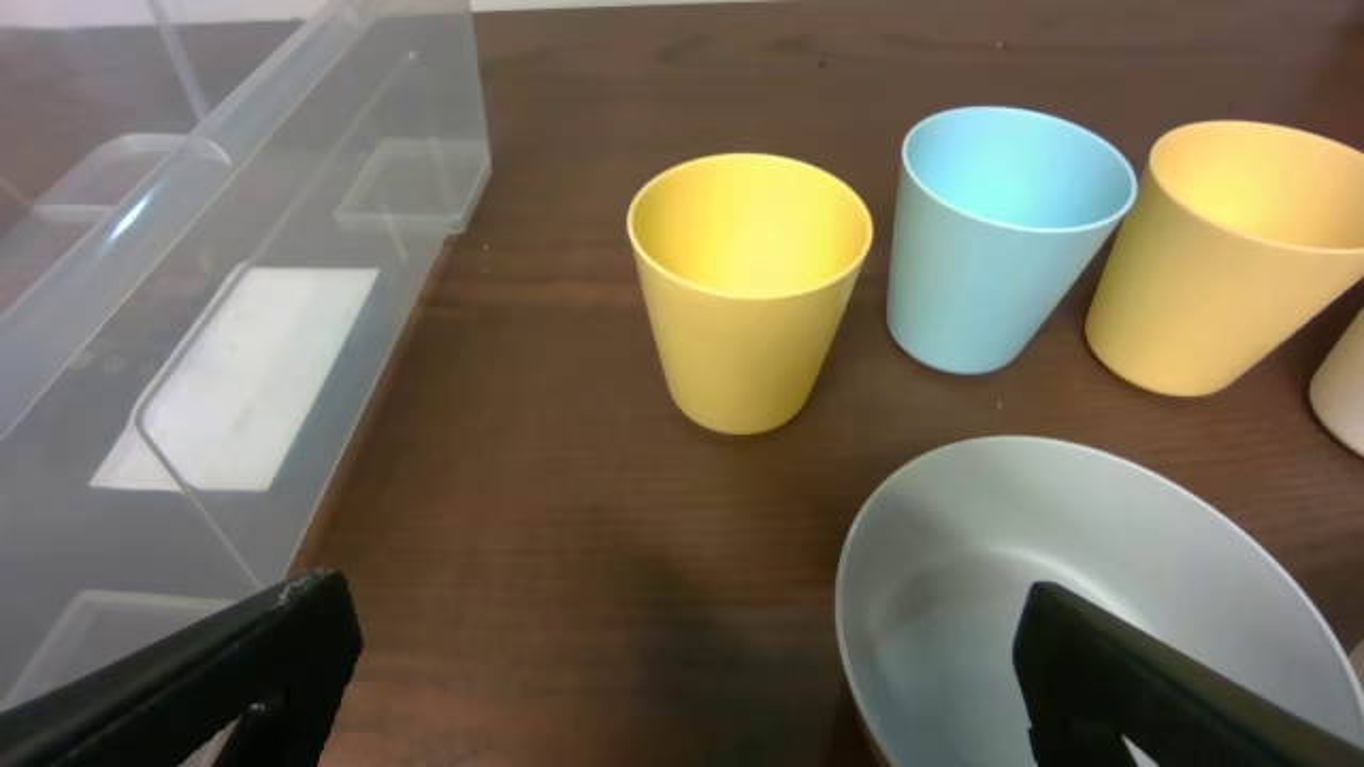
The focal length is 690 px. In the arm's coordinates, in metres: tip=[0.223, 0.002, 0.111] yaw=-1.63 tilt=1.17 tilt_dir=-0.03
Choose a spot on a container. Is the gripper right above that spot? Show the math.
Container: pixel (244, 160)
Spot straight below the gripper: below the image
Offset right in the image ≈ -0.107 m
Offset up in the image ≈ 0.114 m
Image right, in the arm's axes = (cos(yaw), sin(yaw)) = (cos(-1.63), sin(-1.63)) = (-0.059, -0.998)
Image up, in the arm's axes = (-sin(yaw), cos(yaw)) = (0.998, -0.059)
Move = offset right × image right + offset up × image up = -0.107 × (-0.059, -0.998) + 0.114 × (0.998, -0.059) = (0.120, 0.100) m
Target = tip + move = (0.223, 0.002) + (0.120, 0.100) = (0.343, 0.102) m
Length of the move = √(0.120² + 0.100²) = 0.156 m
Lined up (within 0.02 m)? 0.156 ≥ 0.02, so no
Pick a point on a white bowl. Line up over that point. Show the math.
White bowl: pixel (1007, 512)
Spot straight below the gripper: below the image
Offset right in the image ≈ 0.098 m
Offset up in the image ≈ 0.079 m
Image right, in the arm's axes = (cos(yaw), sin(yaw)) = (cos(-1.63), sin(-1.63)) = (-0.059, -0.998)
Image up, in the arm's axes = (-sin(yaw), cos(yaw)) = (0.998, -0.059)
Move = offset right × image right + offset up × image up = 0.098 × (-0.059, -0.998) + 0.079 × (0.998, -0.059) = (0.073, -0.102) m
Target = tip + move = (0.223, 0.002) + (0.073, -0.102) = (0.296, -0.100) m
Length of the move = √(0.073² + (-0.102)²) = 0.125 m
Lined up before moving (within 0.02 m)? 0.125 ≥ 0.02, so no
